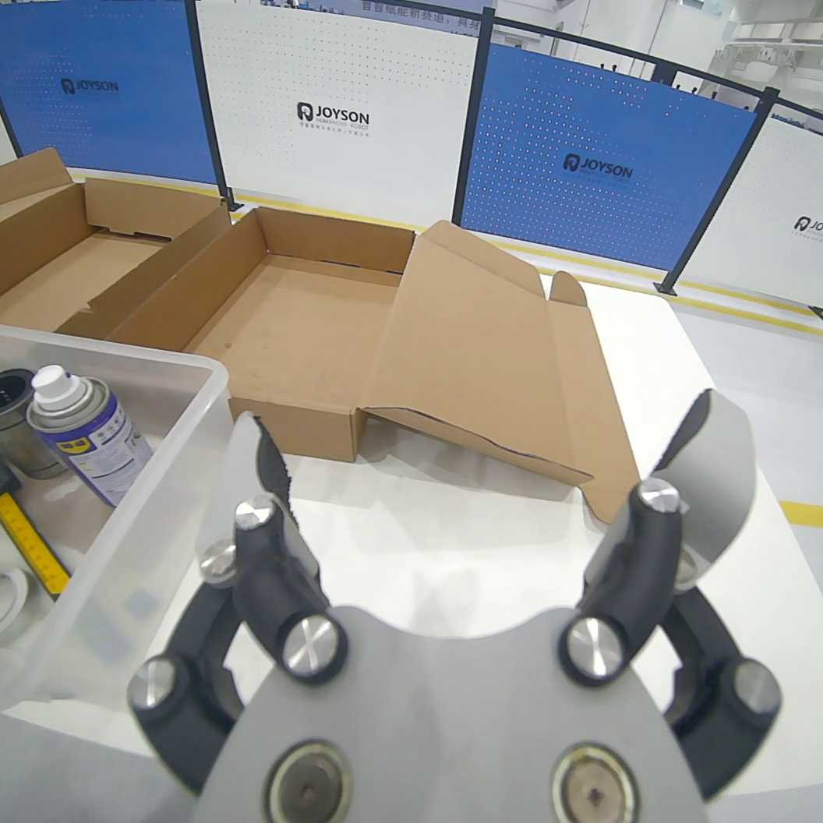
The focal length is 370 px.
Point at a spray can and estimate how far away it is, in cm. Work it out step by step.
Location: (92, 438)
Opposite edges: (59, 457), (117, 398)
Apparent size = sqrt((117 - 59)^2 + (457 - 398)^2) = 83 px
Real size ≈ 4.8 cm
Depth = focal length * real size / apparent size = 370 * 4.8 / 83 = 21.4 cm
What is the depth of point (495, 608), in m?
0.260
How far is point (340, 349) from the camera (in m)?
0.407
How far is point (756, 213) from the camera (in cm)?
210.1
